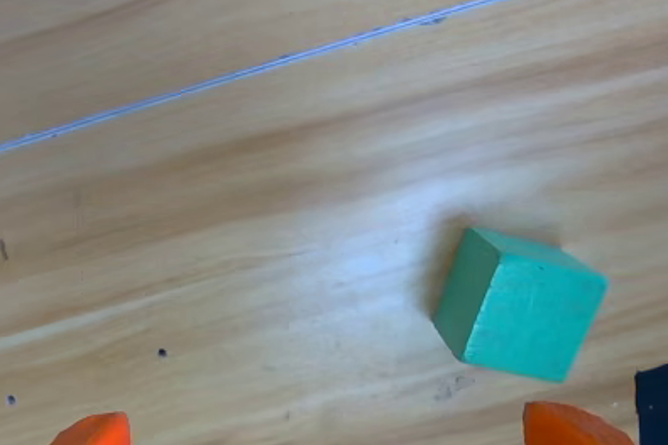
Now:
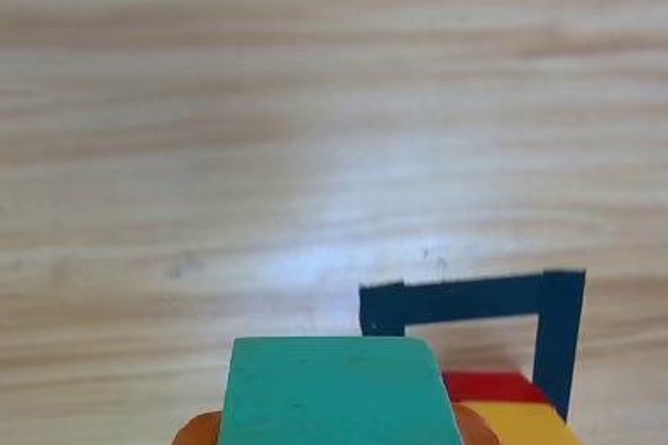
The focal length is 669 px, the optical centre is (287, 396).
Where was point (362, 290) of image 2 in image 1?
[638, 375]
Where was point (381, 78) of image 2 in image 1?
[654, 167]
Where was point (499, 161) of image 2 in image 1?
out of view
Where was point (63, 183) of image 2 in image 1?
[330, 332]
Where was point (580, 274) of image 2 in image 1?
out of view
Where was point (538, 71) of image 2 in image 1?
out of view
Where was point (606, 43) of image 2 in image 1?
out of view
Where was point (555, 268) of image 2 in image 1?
out of view
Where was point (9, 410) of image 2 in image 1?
out of view
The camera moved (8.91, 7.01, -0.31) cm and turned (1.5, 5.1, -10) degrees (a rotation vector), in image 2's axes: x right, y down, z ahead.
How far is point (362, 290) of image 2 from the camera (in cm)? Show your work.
Match in image 1: (638, 375)
Lens distortion: small
Without the rotation = (638, 375) rotated by (-1.5, -5.1, 10) degrees = (563, 447)
Shift in x = 563 - 362 = 201 px
Pixels from centre = 563 - 287 = 276 px
Depth = (focal length * move right - pixels from centre * move ahead) / shift = (669 * 8.91 - 276 * (-0.31)) / 201 = (5960.79 - (-85.56)) / 201 = 6046.35 / 201 = 30.1 cm
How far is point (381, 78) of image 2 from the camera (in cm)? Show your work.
Match in image 1: (654, 167)
Lens distortion: small
Without the rotation = (654, 167) rotated by (-1.5, -5.1, 10) degrees = (608, 255)
Shift in x = 608 - 381 = 227 px
Pixels from centre = 608 - 287 = 321 px
Depth = (focal length * move right - pixels from centre * move ahead) / shift = (669 * 8.91 - 321 * (-0.31)) / 227 = (5960.79 - (-99.51)) / 227 = 6060.3 / 227 = 26.7 cm
